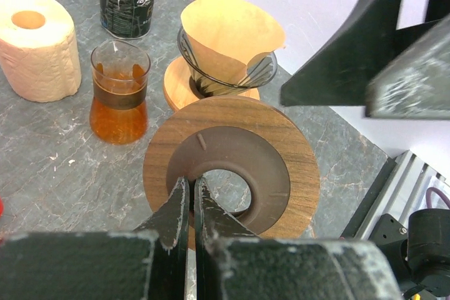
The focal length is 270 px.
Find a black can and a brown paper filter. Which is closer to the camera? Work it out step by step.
Black can: at (125, 14), depth ≈ 49.4 cm
Brown paper filter: at (235, 34), depth ≈ 30.2 cm
Comparison: 30.2 < 49.4
Answer: brown paper filter
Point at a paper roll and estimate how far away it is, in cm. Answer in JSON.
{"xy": [29, 26], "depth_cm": 36.9}
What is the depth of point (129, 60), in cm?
36.5
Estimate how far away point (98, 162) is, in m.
0.391
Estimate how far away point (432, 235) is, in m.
0.314
